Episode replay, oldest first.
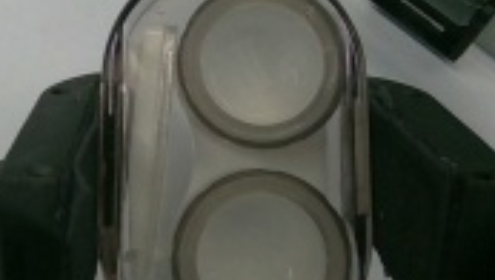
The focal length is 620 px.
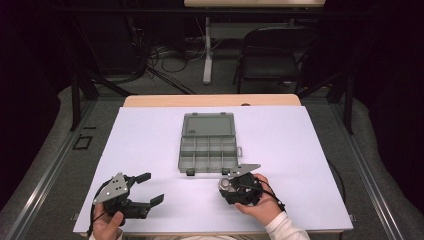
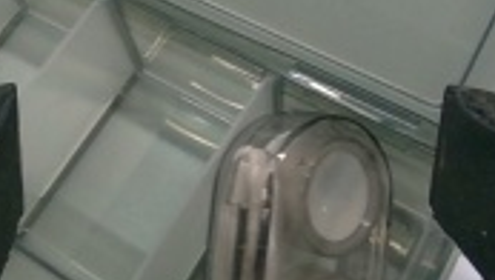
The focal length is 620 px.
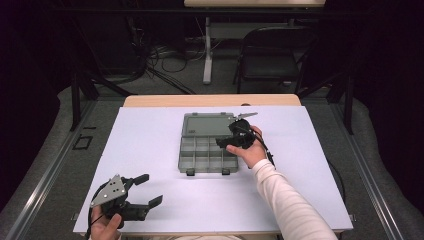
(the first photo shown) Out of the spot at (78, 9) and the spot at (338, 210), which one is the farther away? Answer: spot at (78, 9)
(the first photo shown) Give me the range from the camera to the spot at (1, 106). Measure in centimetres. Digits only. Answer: 15.1
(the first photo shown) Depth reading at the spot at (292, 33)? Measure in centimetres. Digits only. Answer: 8.4
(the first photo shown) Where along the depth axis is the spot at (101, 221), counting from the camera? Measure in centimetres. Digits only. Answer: 8.4
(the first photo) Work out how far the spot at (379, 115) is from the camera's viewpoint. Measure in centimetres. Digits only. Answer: 8.5
